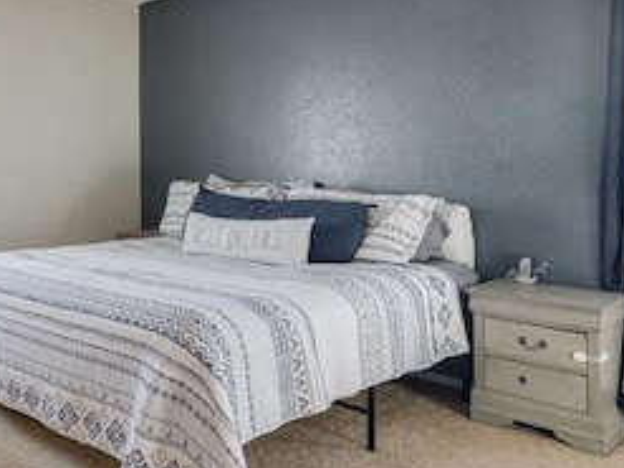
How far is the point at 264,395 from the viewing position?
2316 mm

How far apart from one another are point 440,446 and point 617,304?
91 centimetres

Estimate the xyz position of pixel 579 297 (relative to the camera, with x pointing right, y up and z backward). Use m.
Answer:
(1.05, -0.25, -3.30)

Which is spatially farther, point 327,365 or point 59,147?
point 59,147

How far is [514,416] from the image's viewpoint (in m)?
3.36

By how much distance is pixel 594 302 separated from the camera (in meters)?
3.20

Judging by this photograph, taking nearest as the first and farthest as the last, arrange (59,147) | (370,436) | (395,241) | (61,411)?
1. (61,411)
2. (370,436)
3. (395,241)
4. (59,147)

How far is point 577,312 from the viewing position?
10.3ft

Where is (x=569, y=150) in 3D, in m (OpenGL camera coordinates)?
(1.10, 0.39, -3.55)

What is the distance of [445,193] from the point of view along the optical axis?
3.90 metres

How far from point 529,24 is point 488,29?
0.18 meters

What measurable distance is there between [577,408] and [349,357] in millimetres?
1024

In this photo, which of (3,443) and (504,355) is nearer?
(3,443)

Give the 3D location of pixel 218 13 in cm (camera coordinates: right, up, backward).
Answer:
(-65, 151, -469)

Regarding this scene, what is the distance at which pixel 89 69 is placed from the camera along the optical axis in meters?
4.78

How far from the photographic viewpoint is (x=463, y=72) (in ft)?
12.4

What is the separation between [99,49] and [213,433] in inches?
142

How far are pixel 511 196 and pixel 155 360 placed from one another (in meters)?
2.14

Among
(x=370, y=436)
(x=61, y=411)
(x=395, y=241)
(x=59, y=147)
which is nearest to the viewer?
(x=61, y=411)

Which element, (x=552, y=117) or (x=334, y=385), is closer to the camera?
(x=334, y=385)

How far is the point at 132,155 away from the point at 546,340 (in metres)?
3.18

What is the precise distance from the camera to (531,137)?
365cm

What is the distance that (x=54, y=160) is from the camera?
457 centimetres
